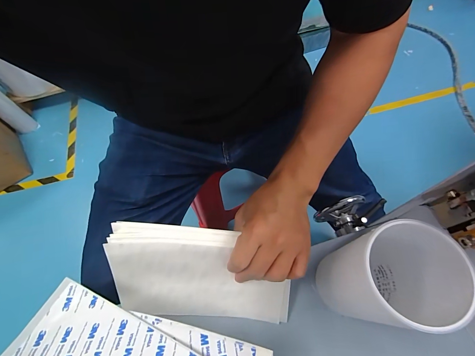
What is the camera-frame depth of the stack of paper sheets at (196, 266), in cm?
31.7
